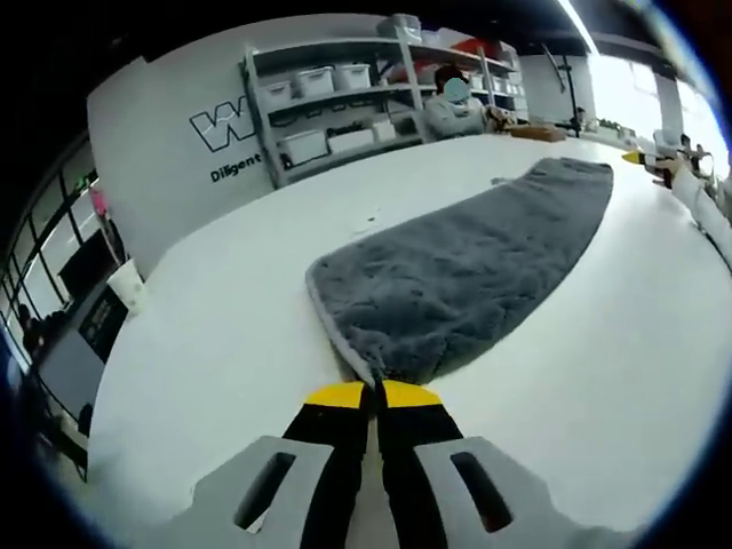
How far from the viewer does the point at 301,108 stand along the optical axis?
199.6cm

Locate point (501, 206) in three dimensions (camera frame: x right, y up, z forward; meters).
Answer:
(0.162, 0.084, 0.262)

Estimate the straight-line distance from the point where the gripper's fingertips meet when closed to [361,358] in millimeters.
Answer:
6

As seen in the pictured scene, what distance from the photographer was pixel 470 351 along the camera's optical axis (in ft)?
0.421

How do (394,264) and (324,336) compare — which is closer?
(324,336)

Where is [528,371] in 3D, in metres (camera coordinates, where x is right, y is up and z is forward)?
(0.090, -0.056, 0.109)

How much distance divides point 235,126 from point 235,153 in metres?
0.288

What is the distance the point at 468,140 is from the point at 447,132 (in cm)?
49.4

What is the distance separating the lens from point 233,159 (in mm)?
1892

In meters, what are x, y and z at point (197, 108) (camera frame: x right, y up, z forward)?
(-1.651, 1.577, 1.435)

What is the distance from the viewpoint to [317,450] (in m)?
0.063

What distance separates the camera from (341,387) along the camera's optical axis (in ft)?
0.331

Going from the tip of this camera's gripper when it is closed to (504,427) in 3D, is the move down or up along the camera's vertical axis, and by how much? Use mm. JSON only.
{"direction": "down", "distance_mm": 26}

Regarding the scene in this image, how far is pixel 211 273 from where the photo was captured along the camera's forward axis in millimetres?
325

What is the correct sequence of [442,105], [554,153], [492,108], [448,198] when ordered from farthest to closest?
[442,105], [492,108], [554,153], [448,198]

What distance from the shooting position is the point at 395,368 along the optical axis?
0.122m

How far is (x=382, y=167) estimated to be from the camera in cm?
67.0

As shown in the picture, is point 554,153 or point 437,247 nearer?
point 437,247

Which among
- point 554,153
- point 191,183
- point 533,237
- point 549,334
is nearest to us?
point 549,334

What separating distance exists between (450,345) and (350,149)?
2.259m

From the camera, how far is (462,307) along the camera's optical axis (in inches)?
5.81

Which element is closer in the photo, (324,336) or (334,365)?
(334,365)

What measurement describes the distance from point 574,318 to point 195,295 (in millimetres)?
423

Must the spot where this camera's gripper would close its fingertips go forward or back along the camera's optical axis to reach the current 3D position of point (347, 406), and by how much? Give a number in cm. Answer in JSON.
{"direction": "back", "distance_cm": 3.8}

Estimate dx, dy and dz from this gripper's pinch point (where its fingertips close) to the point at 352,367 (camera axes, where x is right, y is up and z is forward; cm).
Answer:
(-0.8, -0.1, 0.3)

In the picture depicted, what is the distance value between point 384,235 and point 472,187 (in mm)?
241

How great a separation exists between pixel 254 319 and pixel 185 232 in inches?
94.73
